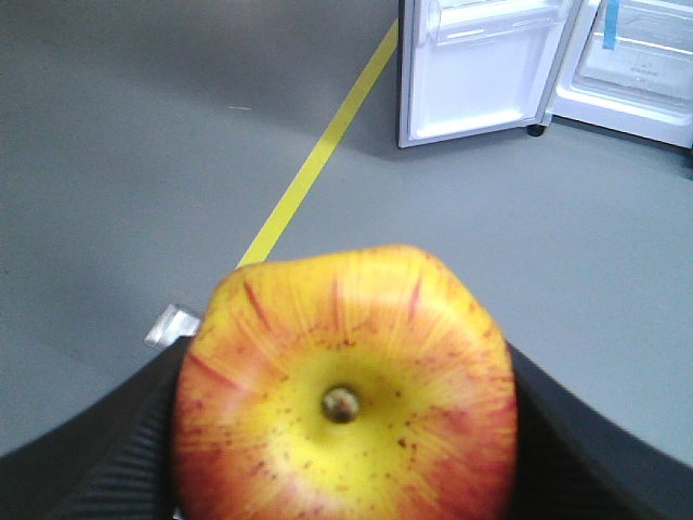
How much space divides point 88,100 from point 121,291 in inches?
28.68

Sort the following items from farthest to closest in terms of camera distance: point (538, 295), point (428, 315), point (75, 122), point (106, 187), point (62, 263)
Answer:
point (75, 122), point (106, 187), point (62, 263), point (538, 295), point (428, 315)

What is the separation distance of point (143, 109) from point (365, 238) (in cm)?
83.2

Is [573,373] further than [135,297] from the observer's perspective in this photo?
No

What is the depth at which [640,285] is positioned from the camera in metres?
1.202

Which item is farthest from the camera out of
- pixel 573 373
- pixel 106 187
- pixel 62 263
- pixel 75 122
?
pixel 75 122

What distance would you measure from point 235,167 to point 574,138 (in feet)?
3.033

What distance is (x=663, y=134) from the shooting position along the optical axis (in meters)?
1.383

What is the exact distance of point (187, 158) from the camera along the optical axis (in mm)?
1508

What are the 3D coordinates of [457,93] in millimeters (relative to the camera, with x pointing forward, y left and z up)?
(1281, -266, 357)

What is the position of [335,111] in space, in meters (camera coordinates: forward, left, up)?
(1.570, 0.032, 0.388)

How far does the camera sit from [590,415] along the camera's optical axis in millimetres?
91

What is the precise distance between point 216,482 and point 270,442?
0.036 feet

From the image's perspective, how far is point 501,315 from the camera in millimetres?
1188

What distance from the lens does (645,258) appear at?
1.237 meters

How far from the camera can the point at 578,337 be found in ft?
3.763

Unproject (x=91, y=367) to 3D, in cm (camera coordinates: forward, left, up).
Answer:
(118.8, 56.2, -27.6)

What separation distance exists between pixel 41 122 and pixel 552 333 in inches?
61.06

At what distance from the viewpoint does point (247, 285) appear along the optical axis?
0.339 ft

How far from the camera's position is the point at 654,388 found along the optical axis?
1.079 metres

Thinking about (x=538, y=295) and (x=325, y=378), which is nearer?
(x=325, y=378)

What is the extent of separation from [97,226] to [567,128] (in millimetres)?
1283

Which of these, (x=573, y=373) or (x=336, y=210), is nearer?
(x=573, y=373)
